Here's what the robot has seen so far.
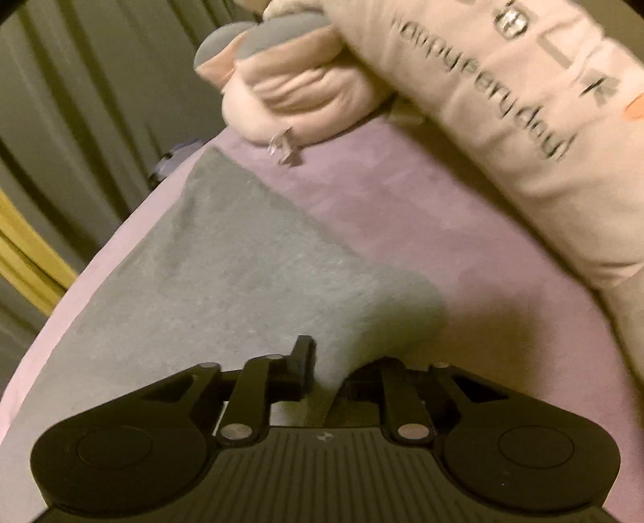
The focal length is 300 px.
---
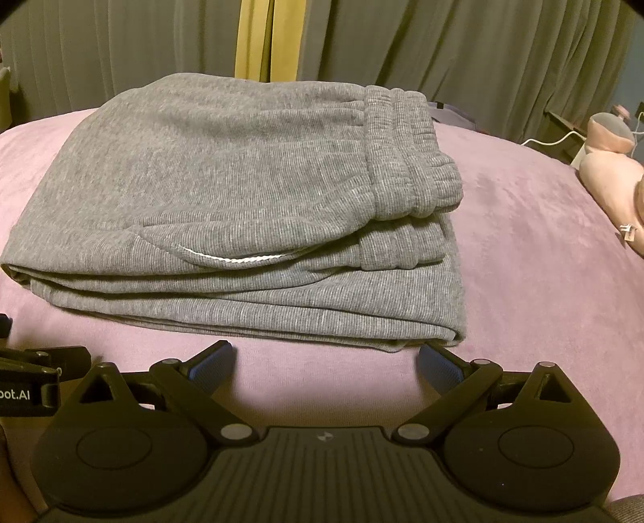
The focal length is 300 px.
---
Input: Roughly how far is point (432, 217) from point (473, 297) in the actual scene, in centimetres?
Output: 7.4
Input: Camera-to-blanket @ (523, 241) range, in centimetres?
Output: 23.1
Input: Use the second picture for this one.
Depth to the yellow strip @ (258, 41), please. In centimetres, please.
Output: 76.0
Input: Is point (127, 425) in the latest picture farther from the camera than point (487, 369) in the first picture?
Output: no
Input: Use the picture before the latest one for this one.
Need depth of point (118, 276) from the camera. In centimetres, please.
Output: 22.6
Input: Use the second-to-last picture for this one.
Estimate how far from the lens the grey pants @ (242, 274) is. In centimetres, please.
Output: 20.2
